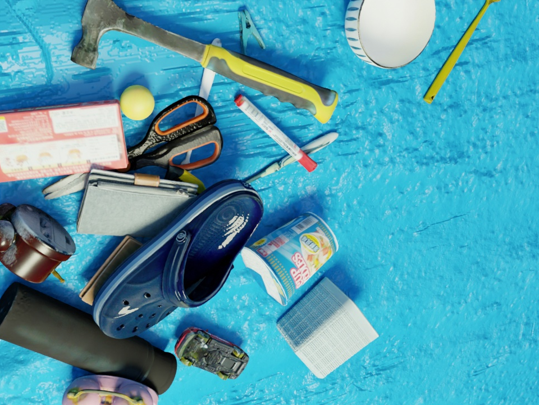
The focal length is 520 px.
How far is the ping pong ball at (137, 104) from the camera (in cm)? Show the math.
Opposite edges: (137, 84), (137, 120)
Real span across the view: about 4.2 cm
Span in pixels = 120 - 84 = 36 px
Depth = focal length * real span / span in pixels = 520 * 4.2 / 36 = 60.7 cm
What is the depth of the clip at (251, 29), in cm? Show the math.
Opposite edges: (238, 11), (264, 48)
Real span across the view: about 5.6 cm
Span in pixels = sqrt((264 - 238)^2 + (48 - 11)^2) = 45 px
Depth = focal length * real span / span in pixels = 520 * 5.6 / 45 = 64.7 cm
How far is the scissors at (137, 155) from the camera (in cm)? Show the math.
Opposite edges: (48, 199), (202, 97)
Real span across the view: about 22.0 cm
Span in pixels = sqrt((202 - 48)^2 + (199 - 97)^2) = 185 px
Depth = focal length * real span / span in pixels = 520 * 22.0 / 185 = 61.8 cm
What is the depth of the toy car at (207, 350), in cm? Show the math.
Opposite edges: (178, 338), (243, 369)
Real span across the view: about 10.5 cm
Span in pixels = sqrt((243 - 178)^2 + (369 - 338)^2) = 72 px
Depth = focal length * real span / span in pixels = 520 * 10.5 / 72 = 75.8 cm
